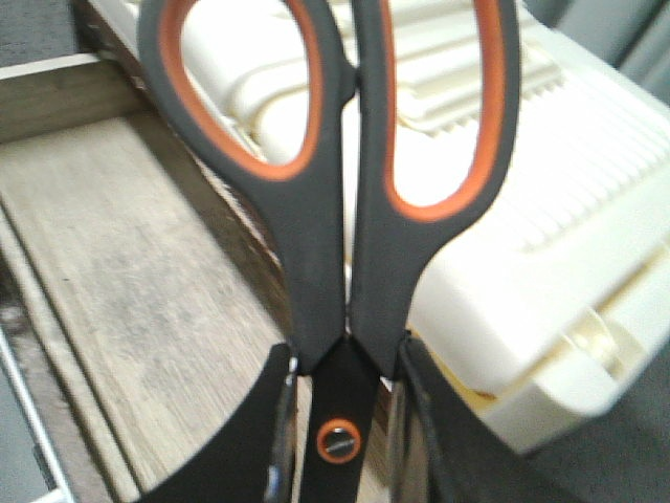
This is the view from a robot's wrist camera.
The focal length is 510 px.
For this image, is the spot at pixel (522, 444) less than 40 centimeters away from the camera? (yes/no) yes
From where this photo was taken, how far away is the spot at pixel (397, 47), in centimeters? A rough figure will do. Around 27 centimeters.
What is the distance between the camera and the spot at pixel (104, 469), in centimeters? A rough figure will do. Approximately 21 centimeters.
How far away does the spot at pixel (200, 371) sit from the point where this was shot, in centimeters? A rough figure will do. That's 28 centimeters.
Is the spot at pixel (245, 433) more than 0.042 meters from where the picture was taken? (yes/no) yes
